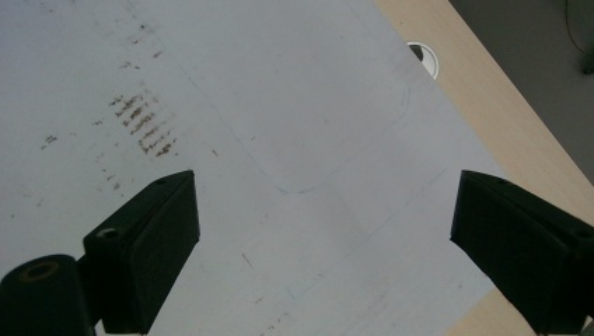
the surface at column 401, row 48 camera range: 0.33 m.
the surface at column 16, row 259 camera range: 0.27 m.
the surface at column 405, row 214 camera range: 0.31 m.
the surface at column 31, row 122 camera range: 0.28 m.
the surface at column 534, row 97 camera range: 1.14 m.
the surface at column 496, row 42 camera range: 1.15 m.
